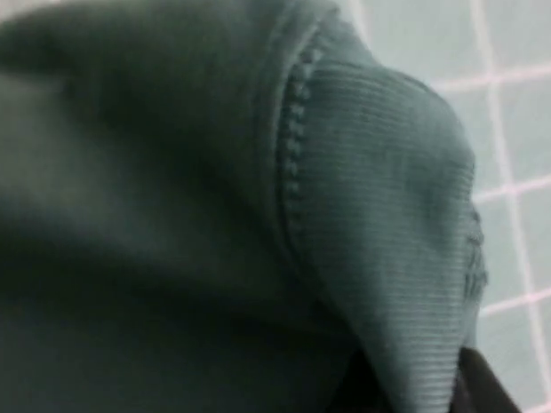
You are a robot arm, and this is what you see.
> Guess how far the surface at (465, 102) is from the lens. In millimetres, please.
It's roughly 300 millimetres from the lens.
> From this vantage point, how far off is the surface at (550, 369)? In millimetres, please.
Somewhere near 307 millimetres.
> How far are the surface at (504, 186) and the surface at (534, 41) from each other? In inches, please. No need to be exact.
Best guess: 2 inches.
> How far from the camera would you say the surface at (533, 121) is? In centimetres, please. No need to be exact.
Roughly 31 centimetres from the viewpoint.
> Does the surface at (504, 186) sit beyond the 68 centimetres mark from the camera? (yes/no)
no
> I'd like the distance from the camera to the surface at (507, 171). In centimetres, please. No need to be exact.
I'd say 30 centimetres.
